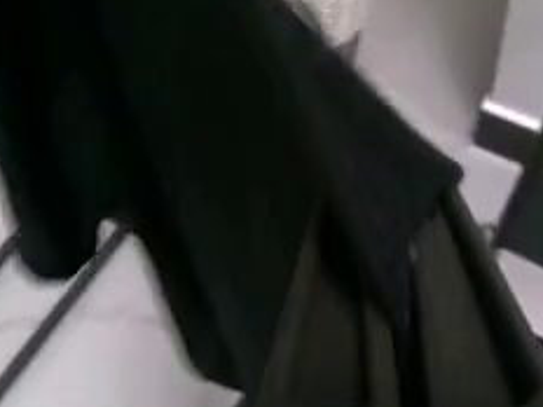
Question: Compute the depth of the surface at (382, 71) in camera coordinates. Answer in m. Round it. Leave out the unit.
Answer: 1.33

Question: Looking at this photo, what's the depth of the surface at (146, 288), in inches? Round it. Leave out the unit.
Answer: 46

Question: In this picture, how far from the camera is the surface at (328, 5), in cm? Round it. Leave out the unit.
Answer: 89

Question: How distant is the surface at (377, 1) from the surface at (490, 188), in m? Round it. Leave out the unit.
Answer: 0.45

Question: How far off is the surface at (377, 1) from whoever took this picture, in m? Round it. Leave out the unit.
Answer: 1.42

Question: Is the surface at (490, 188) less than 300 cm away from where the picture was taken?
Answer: yes

